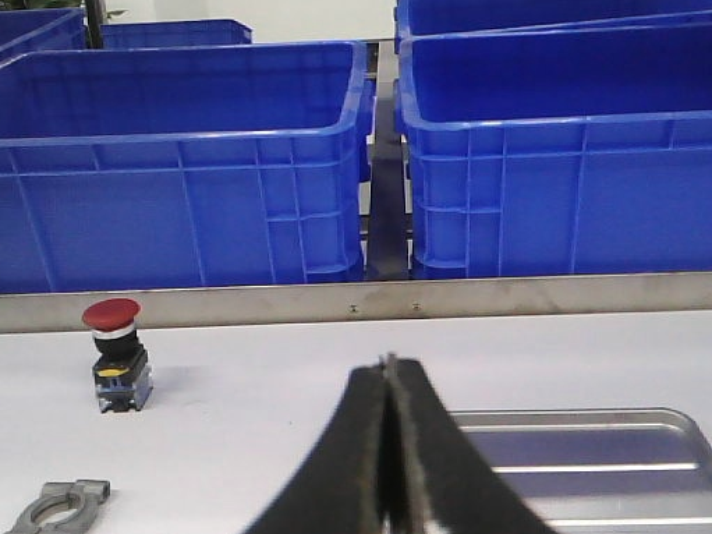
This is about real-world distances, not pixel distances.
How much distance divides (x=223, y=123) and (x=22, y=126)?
23.0 centimetres

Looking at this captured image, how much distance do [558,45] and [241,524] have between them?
2.071 ft

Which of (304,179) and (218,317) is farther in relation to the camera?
(218,317)

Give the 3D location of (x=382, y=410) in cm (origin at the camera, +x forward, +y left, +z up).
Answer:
(9.6, -0.4, -2.0)

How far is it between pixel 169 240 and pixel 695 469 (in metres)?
0.436

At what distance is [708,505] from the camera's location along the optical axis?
1.252 feet

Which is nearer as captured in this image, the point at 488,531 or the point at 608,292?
the point at 488,531

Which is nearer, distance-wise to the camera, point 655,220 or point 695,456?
point 695,456

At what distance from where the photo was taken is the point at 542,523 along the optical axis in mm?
70

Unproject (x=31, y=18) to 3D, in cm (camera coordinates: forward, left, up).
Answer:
(111.7, 52.6, 40.3)

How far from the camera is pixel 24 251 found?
61.8cm

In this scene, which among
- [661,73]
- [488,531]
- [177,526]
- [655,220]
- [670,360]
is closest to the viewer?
[488,531]

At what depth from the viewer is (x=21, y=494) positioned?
0.436 meters

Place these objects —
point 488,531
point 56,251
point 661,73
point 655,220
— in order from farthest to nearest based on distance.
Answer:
1. point 661,73
2. point 56,251
3. point 655,220
4. point 488,531

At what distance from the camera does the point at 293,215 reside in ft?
1.915

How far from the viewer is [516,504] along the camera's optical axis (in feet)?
0.240

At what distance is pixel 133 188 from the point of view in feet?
1.903

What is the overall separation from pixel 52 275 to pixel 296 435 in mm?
298

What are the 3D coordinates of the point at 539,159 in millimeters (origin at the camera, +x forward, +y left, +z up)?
(545, -148, 86)

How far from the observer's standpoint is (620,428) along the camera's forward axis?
44.8 cm

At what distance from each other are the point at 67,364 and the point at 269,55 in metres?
0.426

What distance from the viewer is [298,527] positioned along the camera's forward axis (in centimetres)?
7.2

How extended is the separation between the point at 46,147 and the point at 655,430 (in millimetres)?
499
